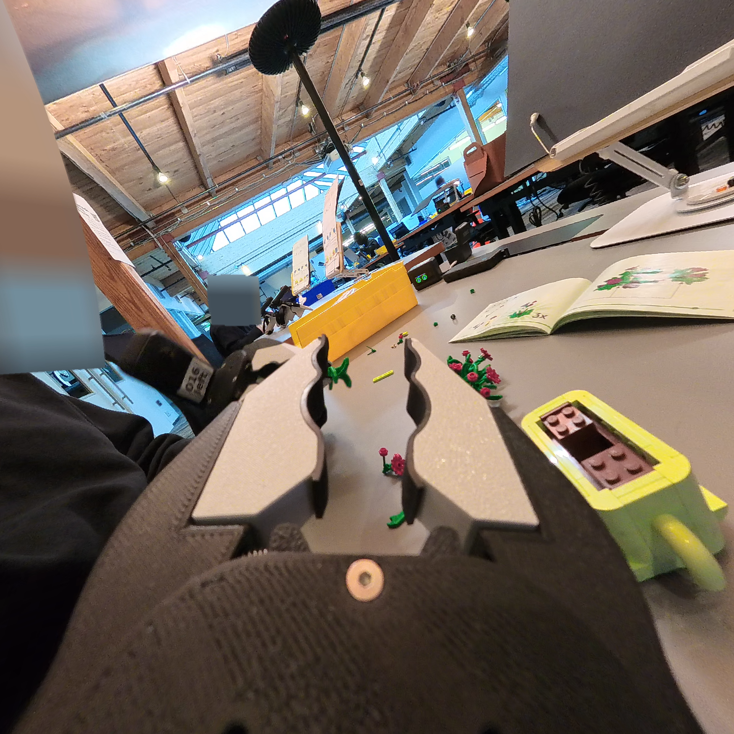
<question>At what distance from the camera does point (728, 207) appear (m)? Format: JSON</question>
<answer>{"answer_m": 0.33}</answer>
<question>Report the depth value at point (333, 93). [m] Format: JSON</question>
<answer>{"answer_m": 4.97}</answer>
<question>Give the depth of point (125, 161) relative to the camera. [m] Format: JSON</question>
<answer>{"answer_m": 3.98}</answer>
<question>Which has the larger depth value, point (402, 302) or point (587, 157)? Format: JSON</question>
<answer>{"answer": "point (587, 157)"}</answer>
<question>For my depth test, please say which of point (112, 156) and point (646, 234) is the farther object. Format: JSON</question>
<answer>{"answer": "point (112, 156)"}</answer>
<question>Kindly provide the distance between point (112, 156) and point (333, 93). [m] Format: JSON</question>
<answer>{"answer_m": 3.39}</answer>
